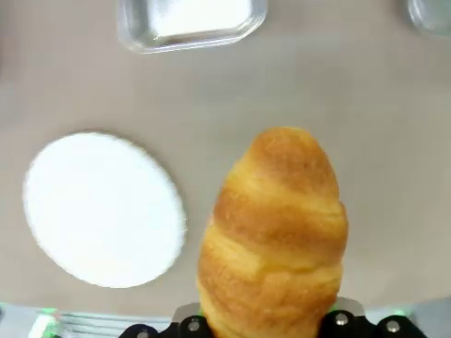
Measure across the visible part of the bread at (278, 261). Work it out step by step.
Real span ~ 4.6 cm
Opposite edges: (200, 250), (342, 271)
Apparent span = sqrt((342 - 200)**2 + (271 - 250)**2) = 144 px
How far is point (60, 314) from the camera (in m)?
0.69
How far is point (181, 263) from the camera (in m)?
0.44
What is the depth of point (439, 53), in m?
0.31
